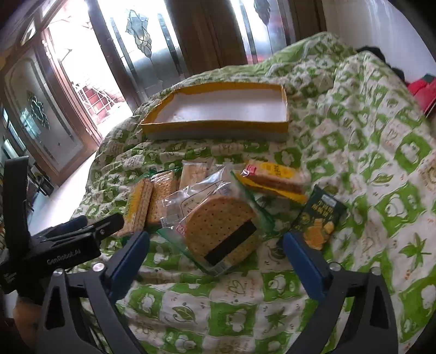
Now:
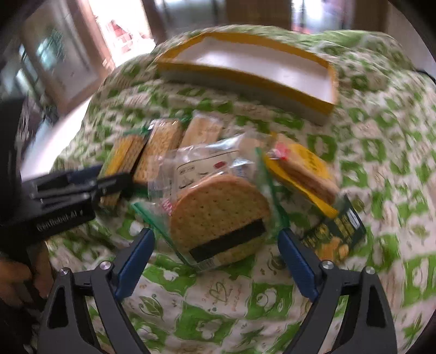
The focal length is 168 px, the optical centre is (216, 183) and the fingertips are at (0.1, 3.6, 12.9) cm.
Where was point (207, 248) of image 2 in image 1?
[217, 252]
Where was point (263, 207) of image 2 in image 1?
[248, 211]
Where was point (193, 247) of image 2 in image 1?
[206, 253]
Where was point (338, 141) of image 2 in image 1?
[301, 149]
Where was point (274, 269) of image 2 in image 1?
[276, 259]
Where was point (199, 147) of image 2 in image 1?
[193, 185]
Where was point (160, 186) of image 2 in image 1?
[171, 221]
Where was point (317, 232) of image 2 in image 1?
[301, 220]
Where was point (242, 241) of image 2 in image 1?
[241, 240]
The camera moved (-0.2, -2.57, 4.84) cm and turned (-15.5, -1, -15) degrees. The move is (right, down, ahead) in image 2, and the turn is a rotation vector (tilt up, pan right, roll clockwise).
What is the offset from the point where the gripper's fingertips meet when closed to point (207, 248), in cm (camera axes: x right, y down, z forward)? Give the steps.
Same point in image 1: (217, 252)
Lens distortion: small
Corrected for the turn = (217, 252) rotated by (15.5, 1, 15) degrees = (209, 202)
Parallax in y = 202 - 248 = -46 px
Pixels from centre = 202 - 183 = 19 px
Depth = (focal length * move down - pixels from centre * move ahead) / parallax = (168 * (-2.57) - 19 * 4.84) / (-46) = (-431.76 - 91.96) / (-46) = -523.72 / (-46) = 11.4 cm
Right of the camera: about -0.7 cm
Down from the camera: about 4.7 cm
Offset = (right, down, depth) - fingertips = (-0.7, 4.7, 11.4) - (0.1, 3.6, 12.9) = (-0.8, 1.1, -1.5) cm
Would closing now pinch that exact spot? yes
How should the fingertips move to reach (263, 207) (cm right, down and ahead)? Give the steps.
Same point in image 1: (248, 211)
Lens distortion: small
Corrected for the turn = (248, 211) rotated by (15.5, 1, 15) degrees = (248, 173)
Parallax in y = 173 - 207 = -34 px
Pixels from centre = 173 - 183 = -10 px
Depth = (focal length * move down - pixels from centre * move ahead) / parallax = (168 * (-2.57) - (-10) * 4.84) / (-34) = (-431.76 - (-48.4)) / (-34) = -383.36 / (-34) = 11.3 cm
Right of the camera = (x - centre x) * depth / focal length = (263 - 216) * 11.3 / 168 = 3.2 cm
Down from the camera = (y - centre y) * depth / focal length = (207 - 183) * 11.3 / 168 = 1.6 cm
Offset = (right, down, depth) - fingertips = (3.2, 1.6, 11.3) - (0.1, 3.6, 12.9) = (3.1, -2.0, -1.6) cm
Would closing now pinch that exact spot? no
